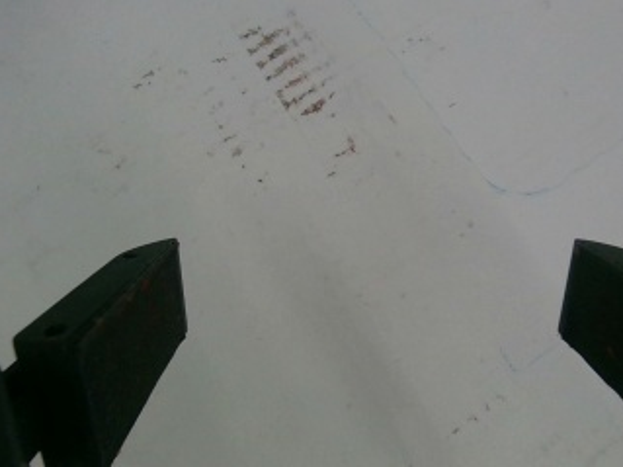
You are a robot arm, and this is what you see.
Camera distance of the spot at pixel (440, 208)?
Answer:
244 millimetres.
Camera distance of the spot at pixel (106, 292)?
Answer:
73 millimetres.
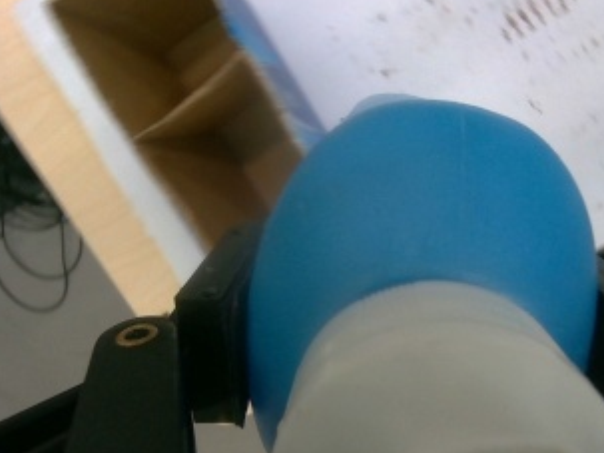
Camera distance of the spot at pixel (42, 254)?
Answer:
1356 millimetres.
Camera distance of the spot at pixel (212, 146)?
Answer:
412 millimetres.
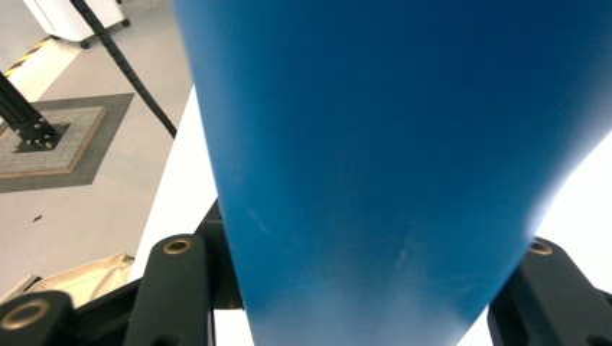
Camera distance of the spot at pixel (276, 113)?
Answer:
39 millimetres.
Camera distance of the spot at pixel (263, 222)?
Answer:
53 millimetres.
